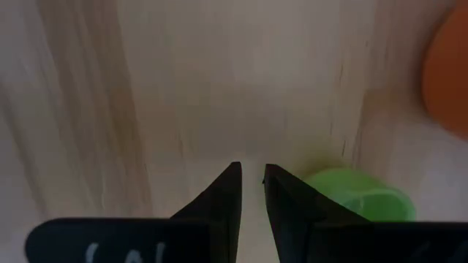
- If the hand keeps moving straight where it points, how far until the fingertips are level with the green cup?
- roughly 0.6 cm
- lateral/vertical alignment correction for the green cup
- right: 6.2 cm, down: 1.8 cm
